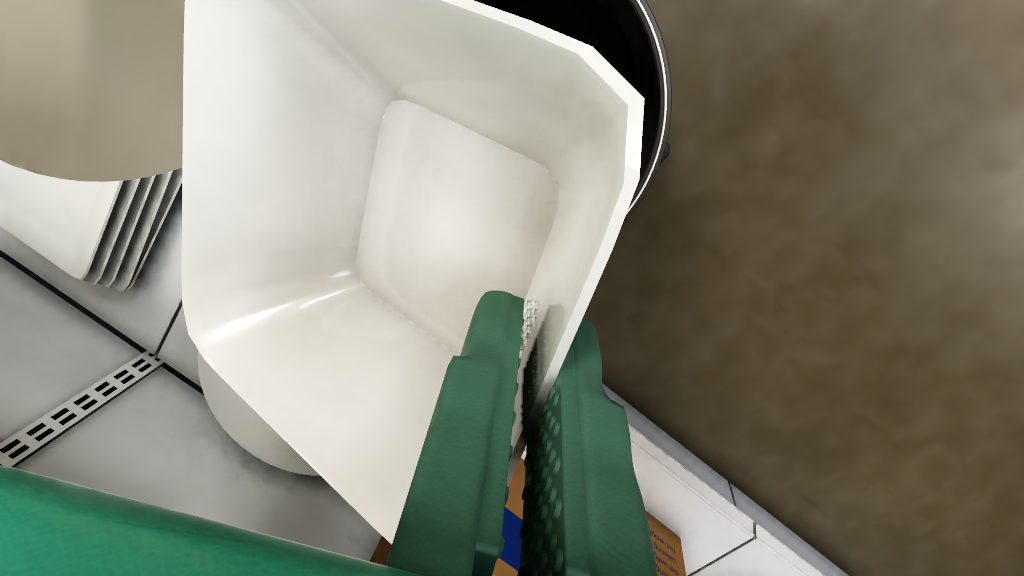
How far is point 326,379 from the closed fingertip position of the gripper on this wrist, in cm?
8.1

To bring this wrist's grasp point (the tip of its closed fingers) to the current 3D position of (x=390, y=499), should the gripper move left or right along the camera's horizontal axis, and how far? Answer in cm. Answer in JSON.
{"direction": "left", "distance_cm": 4.2}

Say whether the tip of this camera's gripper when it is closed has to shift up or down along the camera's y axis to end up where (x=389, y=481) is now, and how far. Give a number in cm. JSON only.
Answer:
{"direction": "down", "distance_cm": 5.4}

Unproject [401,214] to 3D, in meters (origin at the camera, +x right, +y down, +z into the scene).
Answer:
(-0.039, -0.026, 0.179)

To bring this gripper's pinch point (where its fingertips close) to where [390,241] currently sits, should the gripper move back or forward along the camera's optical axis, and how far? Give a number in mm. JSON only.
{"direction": "forward", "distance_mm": 39}

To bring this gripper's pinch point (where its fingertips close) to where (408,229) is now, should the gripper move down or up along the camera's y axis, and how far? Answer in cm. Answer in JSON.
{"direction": "up", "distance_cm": 2.6}

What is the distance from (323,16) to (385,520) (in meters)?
0.144

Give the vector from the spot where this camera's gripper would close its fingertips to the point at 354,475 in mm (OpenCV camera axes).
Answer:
(-54, 53, 10)

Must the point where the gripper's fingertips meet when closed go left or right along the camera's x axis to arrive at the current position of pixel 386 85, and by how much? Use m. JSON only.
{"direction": "left", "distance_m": 0.046}

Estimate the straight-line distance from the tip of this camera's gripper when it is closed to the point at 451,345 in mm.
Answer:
46

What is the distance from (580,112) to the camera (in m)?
0.095

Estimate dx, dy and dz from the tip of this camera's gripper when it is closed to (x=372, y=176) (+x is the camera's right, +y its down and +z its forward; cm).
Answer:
(-5.6, -4.6, 3.6)

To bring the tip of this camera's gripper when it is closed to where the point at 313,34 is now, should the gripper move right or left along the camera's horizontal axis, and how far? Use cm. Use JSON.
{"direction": "left", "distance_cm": 6.4}

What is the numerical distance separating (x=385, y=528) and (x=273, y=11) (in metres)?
0.152

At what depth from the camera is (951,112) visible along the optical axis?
0.610 metres

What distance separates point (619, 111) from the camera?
0.268 feet

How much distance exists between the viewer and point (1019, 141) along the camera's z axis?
61.0 centimetres

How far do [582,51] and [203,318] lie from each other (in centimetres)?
16.9

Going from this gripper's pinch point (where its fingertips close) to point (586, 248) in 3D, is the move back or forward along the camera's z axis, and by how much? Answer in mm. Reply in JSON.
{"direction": "back", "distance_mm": 51}

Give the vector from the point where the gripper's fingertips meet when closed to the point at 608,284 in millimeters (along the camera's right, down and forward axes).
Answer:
(143, -11, 630)
